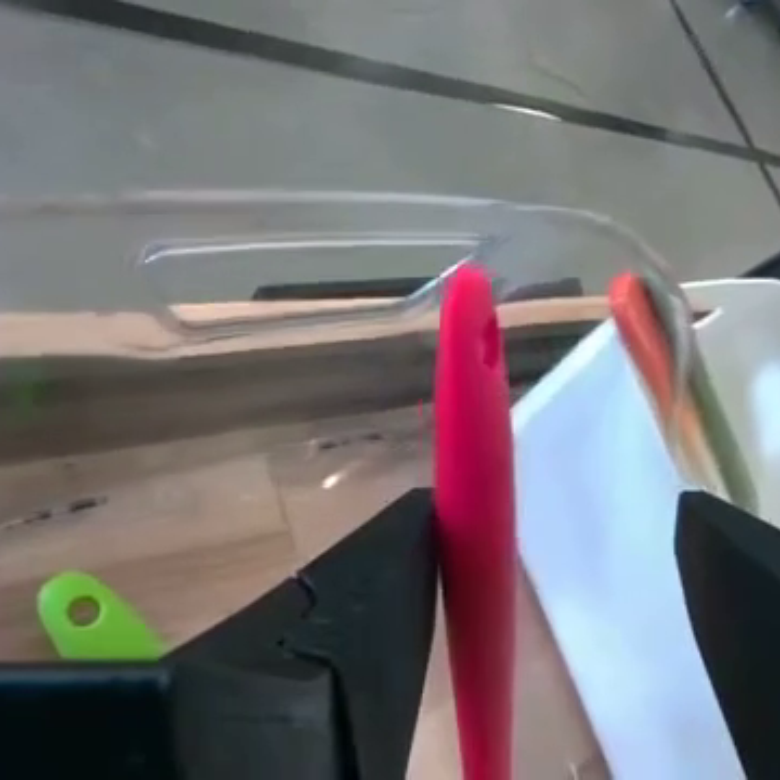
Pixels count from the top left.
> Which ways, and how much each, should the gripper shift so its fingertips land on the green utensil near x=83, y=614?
About 106 mm to the left, 47 mm down and 37 mm forward.
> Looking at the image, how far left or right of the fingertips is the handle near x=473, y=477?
Probably 13 mm to the left.
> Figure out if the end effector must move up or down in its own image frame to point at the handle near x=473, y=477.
Needs to go up.
